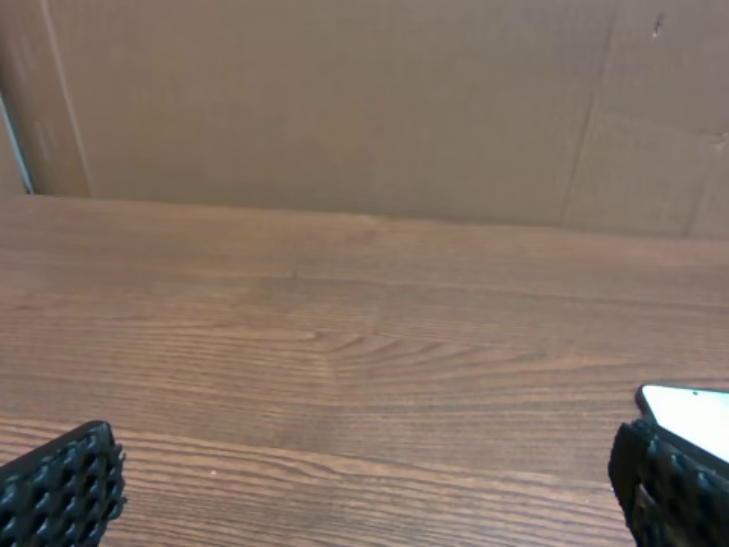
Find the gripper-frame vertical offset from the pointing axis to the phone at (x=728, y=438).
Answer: The TCP, moving up or down in the gripper's frame to center on the phone at (x=728, y=438), needs to go 15.5 centimeters down.
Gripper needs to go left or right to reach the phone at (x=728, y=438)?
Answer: Relative to my fingers, the phone at (x=728, y=438) is on my right.
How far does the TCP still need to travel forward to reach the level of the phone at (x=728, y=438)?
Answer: Measured along the approach axis, the fingertips are short of the phone at (x=728, y=438) by 16.0 centimeters.
